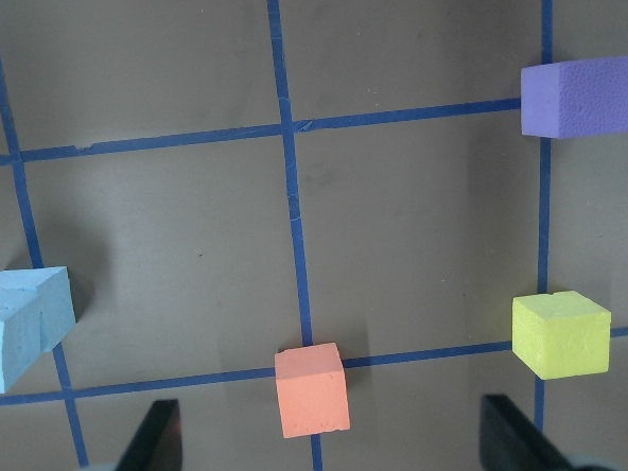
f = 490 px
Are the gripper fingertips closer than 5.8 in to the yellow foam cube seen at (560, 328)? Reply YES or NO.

NO

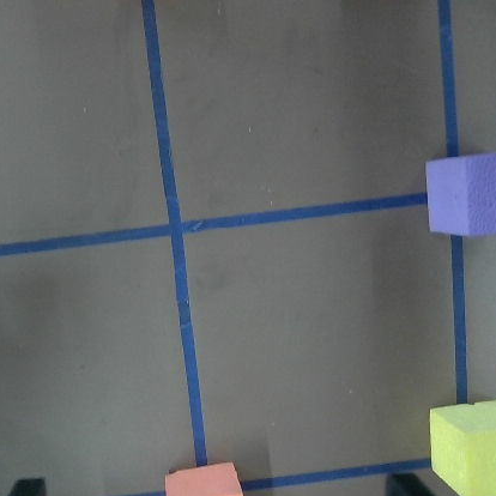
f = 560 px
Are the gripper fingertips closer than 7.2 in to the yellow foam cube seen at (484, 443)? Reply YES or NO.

NO

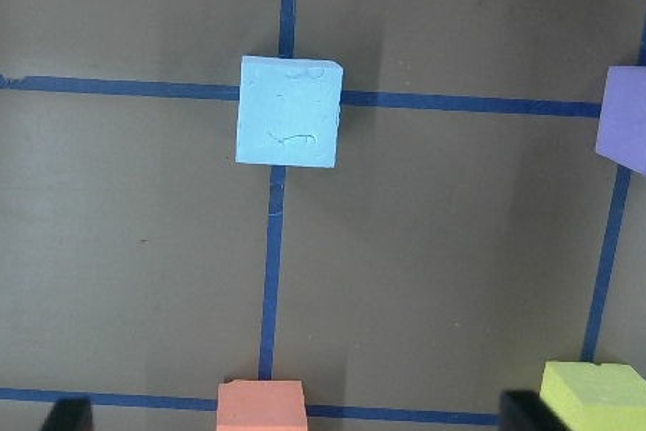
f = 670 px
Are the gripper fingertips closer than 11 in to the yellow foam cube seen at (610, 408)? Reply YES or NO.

NO

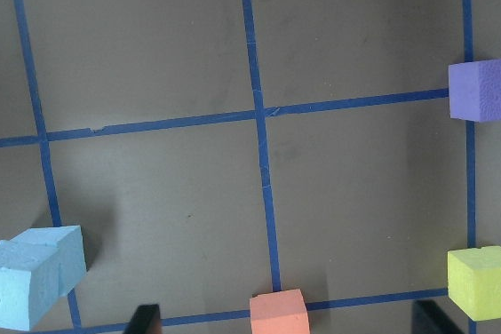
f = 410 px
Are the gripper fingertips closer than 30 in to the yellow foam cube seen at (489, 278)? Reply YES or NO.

YES

